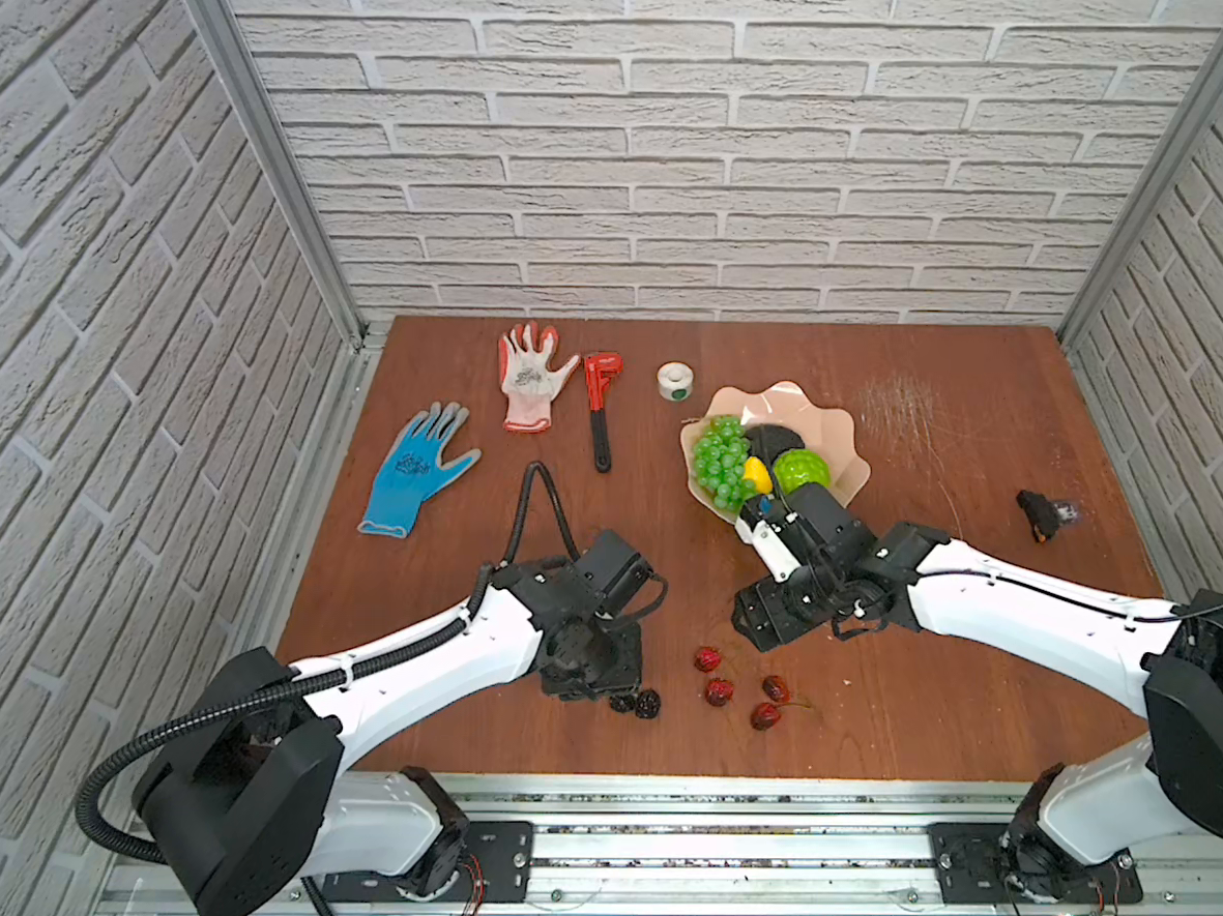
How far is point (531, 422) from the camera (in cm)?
110.4
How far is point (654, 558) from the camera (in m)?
0.980
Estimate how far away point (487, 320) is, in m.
1.253
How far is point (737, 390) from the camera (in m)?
1.084
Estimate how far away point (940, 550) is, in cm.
61.0
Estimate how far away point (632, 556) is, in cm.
68.7
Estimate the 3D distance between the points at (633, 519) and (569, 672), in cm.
32.0
